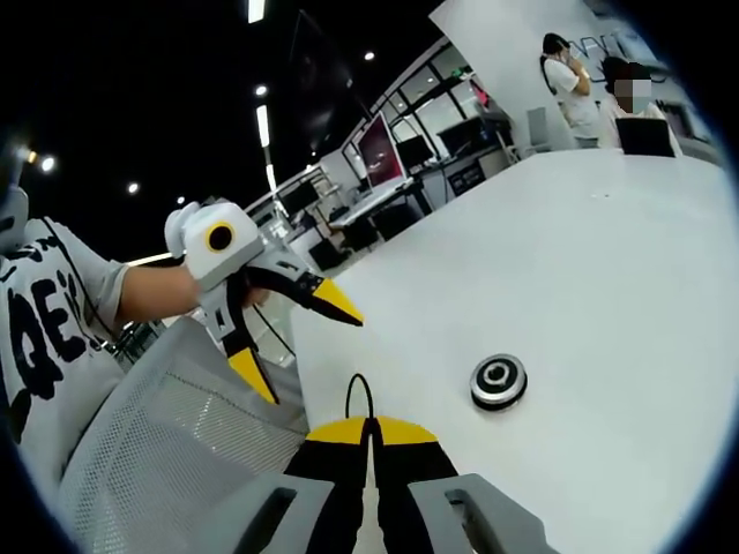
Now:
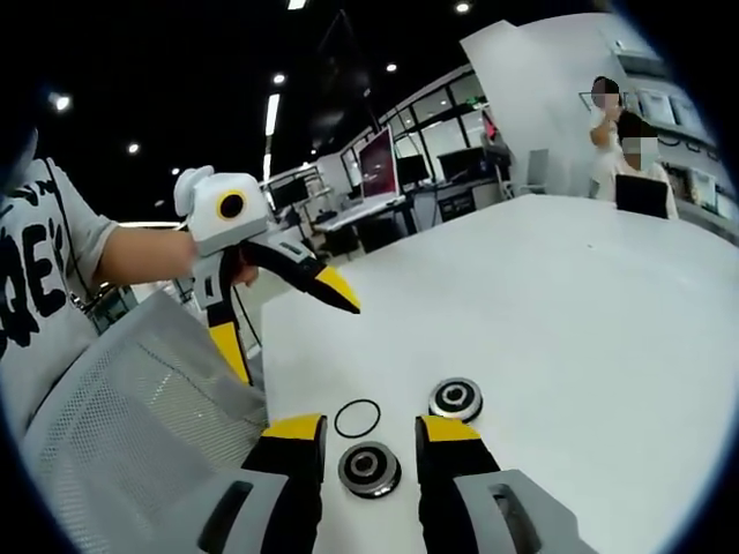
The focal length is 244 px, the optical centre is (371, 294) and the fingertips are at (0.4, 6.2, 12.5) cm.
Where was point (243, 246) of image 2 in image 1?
[245, 270]
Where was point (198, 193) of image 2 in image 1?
[186, 232]
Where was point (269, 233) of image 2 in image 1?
[267, 253]
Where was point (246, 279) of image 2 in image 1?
[257, 301]
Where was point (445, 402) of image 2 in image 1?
[487, 383]
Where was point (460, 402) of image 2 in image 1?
[503, 381]
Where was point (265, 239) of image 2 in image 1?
[263, 260]
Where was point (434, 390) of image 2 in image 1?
[474, 372]
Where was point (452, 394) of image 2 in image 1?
[493, 373]
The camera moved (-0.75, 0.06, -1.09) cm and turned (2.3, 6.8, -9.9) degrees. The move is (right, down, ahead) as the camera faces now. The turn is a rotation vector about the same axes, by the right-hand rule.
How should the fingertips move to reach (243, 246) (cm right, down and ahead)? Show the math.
Match in image 1: (245, 270)
Lens distortion: too large to triangulate
Depth by eye ~ 21.0 cm
Right of the camera ~ -12.5 cm
Down from the camera ~ -4.6 cm
Offset = (right, down, depth) - fingertips = (-12.5, -4.6, 21.0) - (0.4, 6.2, 12.5) = (-12.9, -10.8, 8.5) cm
Between the fingers? no
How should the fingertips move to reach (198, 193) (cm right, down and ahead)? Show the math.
Match in image 1: (186, 232)
Lens distortion: too large to triangulate
Depth by eye ~ 15.5 cm
Right of the camera ~ -14.7 cm
Down from the camera ~ -8.5 cm
Offset = (right, down, depth) - fingertips = (-14.7, -8.5, 15.5) - (0.4, 6.2, 12.5) = (-15.1, -14.7, 3.0) cm
Between the fingers? no
